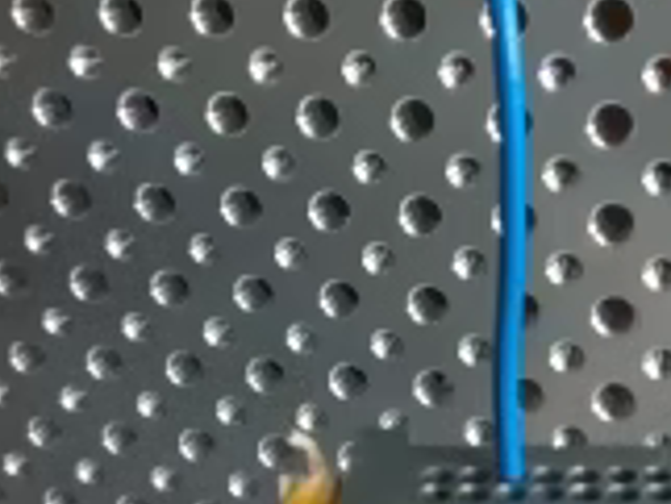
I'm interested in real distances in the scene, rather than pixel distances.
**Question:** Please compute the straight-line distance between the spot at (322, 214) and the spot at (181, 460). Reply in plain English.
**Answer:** About 76mm apart.

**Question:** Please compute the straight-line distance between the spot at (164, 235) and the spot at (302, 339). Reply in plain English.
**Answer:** About 37mm apart.

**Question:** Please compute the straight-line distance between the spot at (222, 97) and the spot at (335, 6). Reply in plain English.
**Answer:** About 33mm apart.

